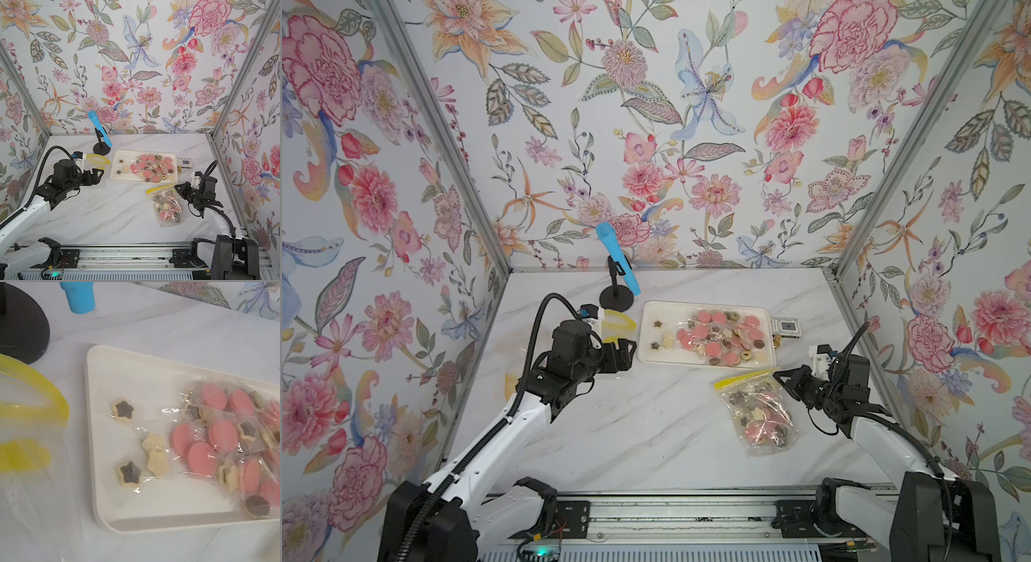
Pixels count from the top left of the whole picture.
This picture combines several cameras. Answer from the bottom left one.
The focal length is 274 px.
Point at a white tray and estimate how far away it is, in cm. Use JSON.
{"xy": [101, 397], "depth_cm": 33.4}
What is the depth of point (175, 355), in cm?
43.8
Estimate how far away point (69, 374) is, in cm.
33.6
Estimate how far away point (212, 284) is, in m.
0.542
